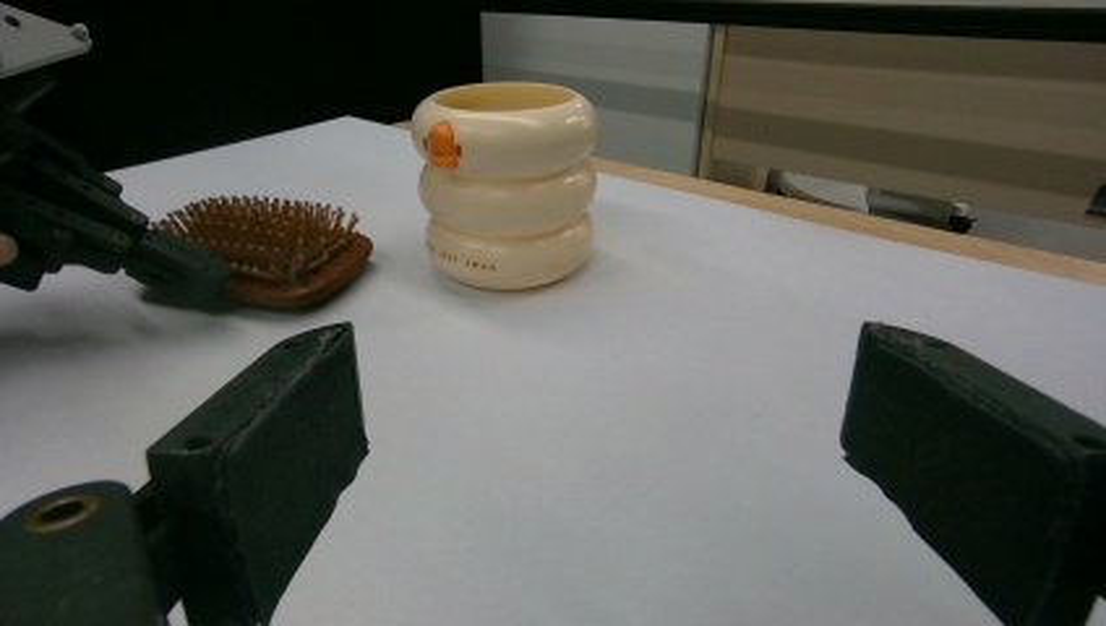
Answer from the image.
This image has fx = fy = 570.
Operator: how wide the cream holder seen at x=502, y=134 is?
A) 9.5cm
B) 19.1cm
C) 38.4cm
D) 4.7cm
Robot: A)
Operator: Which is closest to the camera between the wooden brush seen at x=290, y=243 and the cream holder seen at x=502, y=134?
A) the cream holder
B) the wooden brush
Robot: A)
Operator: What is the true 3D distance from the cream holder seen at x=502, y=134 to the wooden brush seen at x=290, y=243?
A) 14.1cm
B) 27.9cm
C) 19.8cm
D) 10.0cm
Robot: A)
